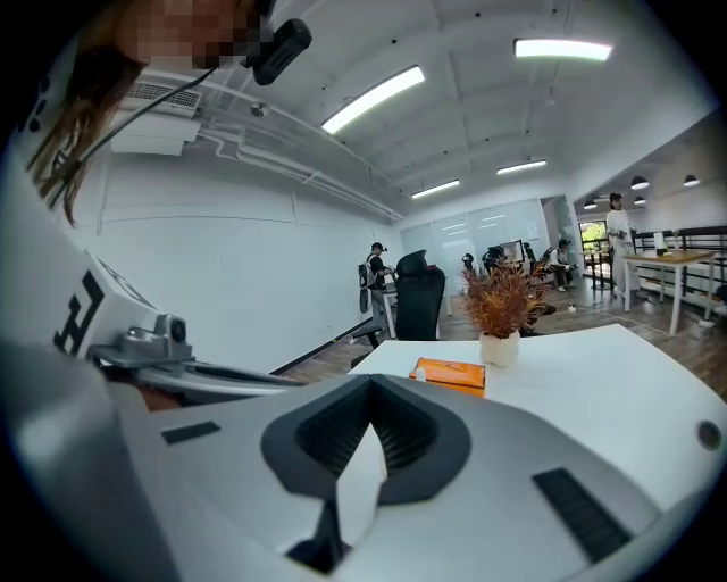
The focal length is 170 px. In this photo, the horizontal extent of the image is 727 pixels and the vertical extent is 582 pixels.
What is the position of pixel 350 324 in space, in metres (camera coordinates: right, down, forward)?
(-0.361, 0.710, 3.389)

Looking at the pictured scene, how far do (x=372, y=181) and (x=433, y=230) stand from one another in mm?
2319

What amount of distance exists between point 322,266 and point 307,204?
45.25 inches

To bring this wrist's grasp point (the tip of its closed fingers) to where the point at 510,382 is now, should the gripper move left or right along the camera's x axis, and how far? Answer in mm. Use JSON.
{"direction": "right", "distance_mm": 324}

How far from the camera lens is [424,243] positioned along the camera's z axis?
5089 mm

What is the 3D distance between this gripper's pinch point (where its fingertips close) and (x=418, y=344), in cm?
56.4

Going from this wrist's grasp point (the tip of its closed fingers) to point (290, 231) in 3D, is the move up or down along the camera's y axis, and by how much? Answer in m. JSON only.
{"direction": "up", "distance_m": 0.961}

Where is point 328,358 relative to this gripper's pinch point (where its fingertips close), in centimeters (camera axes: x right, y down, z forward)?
(-58.0, 97.8, 230.3)

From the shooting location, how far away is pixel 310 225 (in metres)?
2.79

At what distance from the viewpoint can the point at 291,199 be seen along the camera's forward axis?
2499mm

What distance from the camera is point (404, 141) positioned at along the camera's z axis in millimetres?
2875

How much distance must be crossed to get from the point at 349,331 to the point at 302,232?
204.1 centimetres

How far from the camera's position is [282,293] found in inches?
91.50

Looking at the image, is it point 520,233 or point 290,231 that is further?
point 520,233

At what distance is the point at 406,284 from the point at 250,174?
2.69 metres

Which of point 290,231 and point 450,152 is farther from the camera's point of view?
point 450,152

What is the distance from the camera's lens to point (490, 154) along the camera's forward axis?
2.96 metres

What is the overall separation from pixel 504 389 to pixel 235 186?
3.05 m

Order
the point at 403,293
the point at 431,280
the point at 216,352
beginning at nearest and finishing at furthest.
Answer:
the point at 431,280, the point at 403,293, the point at 216,352

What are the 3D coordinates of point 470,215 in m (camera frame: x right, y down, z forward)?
(2.896, -2.091, 4.223)

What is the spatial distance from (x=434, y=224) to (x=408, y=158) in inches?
81.38

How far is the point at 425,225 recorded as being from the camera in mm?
4996

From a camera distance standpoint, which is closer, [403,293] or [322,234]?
[403,293]

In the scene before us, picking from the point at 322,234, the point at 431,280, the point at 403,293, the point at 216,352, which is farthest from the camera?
the point at 322,234

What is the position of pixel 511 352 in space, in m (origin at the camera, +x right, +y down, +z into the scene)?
(0.348, 0.155, 0.331)

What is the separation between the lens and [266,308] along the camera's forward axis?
2.11m

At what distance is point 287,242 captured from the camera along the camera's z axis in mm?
2444
